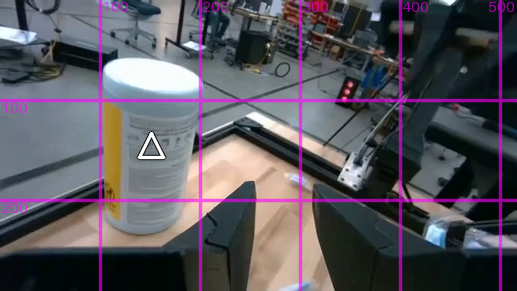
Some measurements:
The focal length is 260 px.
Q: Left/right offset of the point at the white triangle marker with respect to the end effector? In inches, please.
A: left 5.1 in
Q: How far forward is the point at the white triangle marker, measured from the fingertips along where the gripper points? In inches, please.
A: approximately 6.7 in
